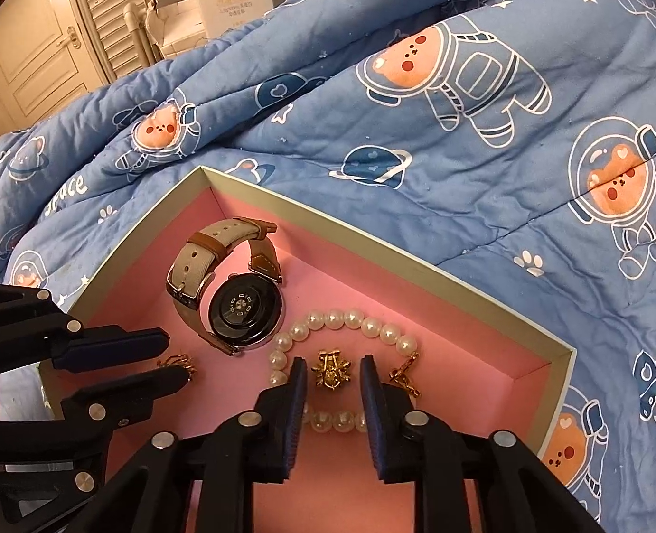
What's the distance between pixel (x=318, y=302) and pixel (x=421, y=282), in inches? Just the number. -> 2
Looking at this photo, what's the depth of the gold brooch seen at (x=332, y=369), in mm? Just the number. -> 125
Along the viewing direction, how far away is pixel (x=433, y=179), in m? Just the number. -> 0.17
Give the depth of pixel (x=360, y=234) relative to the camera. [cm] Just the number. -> 11
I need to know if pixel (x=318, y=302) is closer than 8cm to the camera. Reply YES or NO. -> NO
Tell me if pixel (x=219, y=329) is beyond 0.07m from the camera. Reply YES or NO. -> YES
